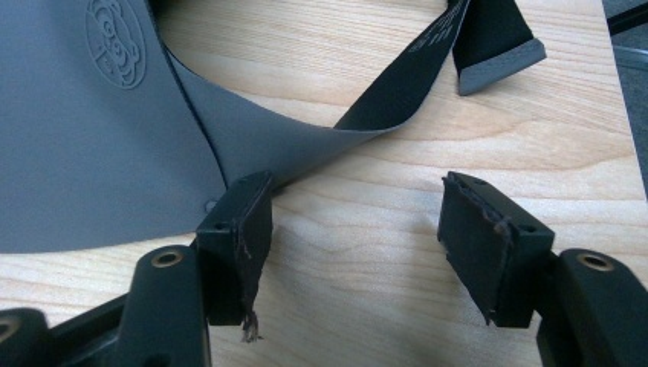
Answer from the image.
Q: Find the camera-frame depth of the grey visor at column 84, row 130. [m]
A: 0.101 metres.
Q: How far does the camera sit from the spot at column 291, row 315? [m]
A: 0.098 metres.
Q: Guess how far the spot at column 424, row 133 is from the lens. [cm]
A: 13.0 centimetres.
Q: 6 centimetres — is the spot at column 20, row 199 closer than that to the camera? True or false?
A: False.
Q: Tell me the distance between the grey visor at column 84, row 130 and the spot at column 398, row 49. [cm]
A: 12.9 centimetres.
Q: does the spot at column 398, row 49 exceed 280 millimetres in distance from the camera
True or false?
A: False.
